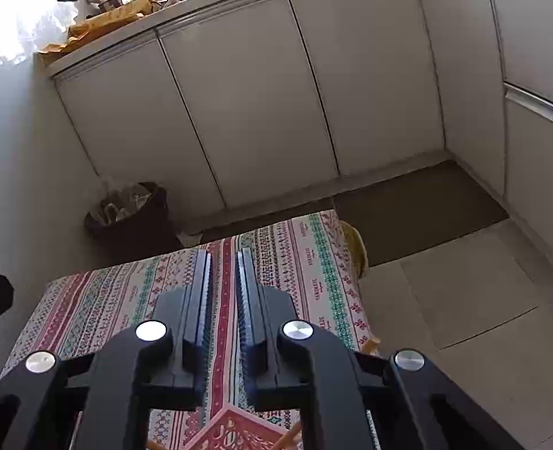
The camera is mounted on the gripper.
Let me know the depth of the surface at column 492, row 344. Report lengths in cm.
Approximately 63.1 centimeters.

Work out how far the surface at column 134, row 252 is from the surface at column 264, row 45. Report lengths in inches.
Around 28.2 inches.

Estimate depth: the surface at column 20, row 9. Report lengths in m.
I'd say 0.769 meters.

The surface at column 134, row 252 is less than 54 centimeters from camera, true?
Nope

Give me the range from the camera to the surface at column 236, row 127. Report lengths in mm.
1073 millimeters, roughly.

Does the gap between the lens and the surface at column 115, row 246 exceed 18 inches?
Yep

